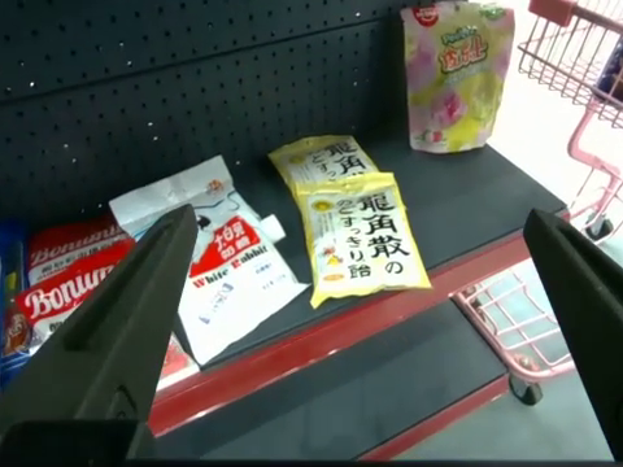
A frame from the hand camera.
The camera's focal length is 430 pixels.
| pixel (413, 161) z distance from camera | 25.1 inches. |
| pixel (451, 56) z distance from camera | 23.0 inches. |
| measured depth of pixel (269, 239) | 19.8 inches. |
| dist pixel (335, 366) to pixel (269, 239) | 16.8 inches. |
| pixel (335, 366) minus pixel (138, 82) depth | 12.7 inches. |
| pixel (247, 319) depth estimate | 17.6 inches. |
| viewer distance to pixel (68, 40) | 17.8 inches. |
